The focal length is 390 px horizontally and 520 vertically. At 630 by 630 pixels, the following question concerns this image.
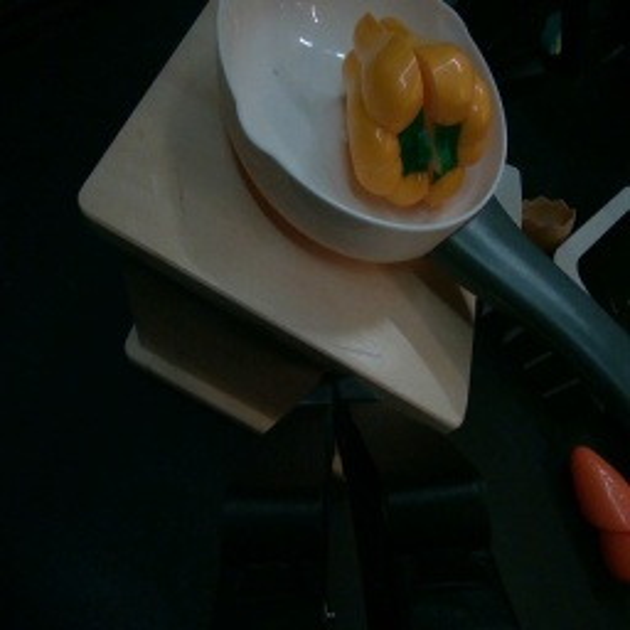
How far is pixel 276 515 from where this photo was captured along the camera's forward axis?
0.234ft

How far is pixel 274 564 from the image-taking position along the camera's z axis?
0.229 feet

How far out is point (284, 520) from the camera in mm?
71

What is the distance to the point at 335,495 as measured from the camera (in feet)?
0.758

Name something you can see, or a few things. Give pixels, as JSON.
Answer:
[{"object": "white bowl", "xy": [308, 111]}]

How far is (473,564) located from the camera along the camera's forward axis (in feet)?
0.230

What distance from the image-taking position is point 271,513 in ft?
0.234
